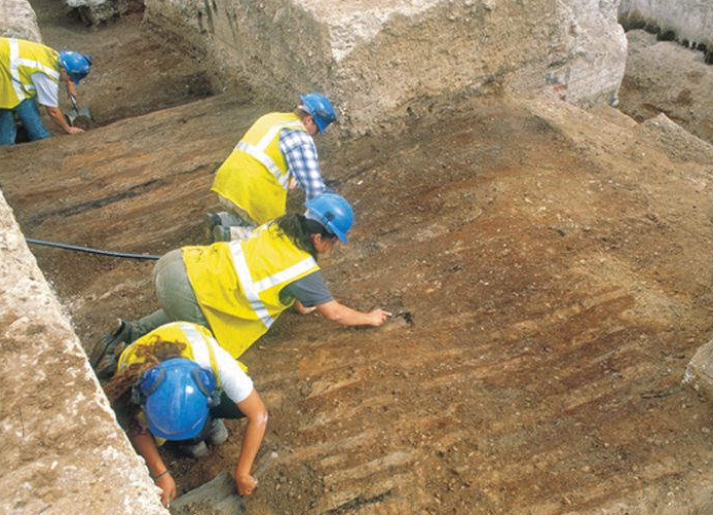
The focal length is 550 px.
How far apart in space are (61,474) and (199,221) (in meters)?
2.87

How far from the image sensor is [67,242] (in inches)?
167

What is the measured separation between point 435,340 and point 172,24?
5.43m

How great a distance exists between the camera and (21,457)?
1749mm

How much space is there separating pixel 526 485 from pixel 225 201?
261 cm

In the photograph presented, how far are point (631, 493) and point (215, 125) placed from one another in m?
4.43

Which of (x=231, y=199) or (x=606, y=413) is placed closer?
(x=606, y=413)

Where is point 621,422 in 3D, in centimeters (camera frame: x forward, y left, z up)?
(270, -133, -83)

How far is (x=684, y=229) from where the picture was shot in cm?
381

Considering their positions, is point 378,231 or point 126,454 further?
point 378,231

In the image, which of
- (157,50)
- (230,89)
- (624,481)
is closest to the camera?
(624,481)

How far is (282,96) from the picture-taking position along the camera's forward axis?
4855 millimetres

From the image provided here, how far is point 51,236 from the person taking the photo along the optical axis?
4262mm

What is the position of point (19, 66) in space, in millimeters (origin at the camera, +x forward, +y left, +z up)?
(5065, 3052, 1728)

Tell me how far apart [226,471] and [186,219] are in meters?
2.36

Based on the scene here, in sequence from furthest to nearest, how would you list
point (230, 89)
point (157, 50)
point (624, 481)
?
1. point (157, 50)
2. point (230, 89)
3. point (624, 481)

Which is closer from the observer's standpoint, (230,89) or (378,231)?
(378,231)

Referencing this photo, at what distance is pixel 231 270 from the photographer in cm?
285

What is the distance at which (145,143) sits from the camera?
508 centimetres

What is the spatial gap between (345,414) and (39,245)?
2802 mm

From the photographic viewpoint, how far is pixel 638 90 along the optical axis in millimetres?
8435

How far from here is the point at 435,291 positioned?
350 cm

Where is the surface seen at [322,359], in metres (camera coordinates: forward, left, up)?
(3.18, 0.20, -0.59)
